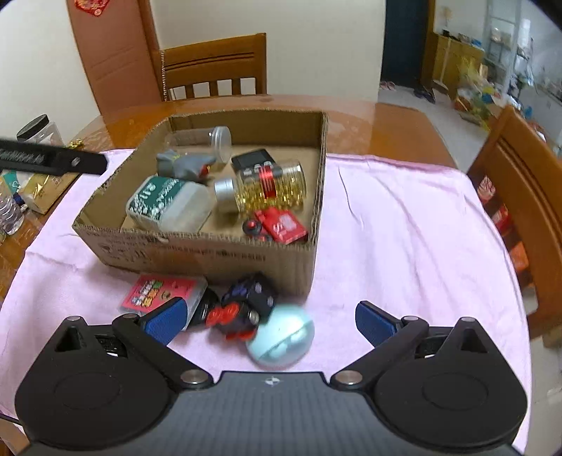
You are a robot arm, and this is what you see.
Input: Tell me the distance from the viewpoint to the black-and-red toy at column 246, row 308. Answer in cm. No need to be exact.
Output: 20 cm
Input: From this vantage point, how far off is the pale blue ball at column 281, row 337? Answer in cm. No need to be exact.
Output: 20 cm
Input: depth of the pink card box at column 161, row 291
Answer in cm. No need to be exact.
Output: 23 cm
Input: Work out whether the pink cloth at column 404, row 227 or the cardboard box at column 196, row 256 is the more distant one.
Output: The pink cloth
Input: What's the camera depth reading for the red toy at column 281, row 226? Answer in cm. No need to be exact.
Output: 24 cm
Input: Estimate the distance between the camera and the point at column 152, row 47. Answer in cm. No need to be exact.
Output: 156 cm
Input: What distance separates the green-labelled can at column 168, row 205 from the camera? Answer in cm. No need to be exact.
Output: 25 cm
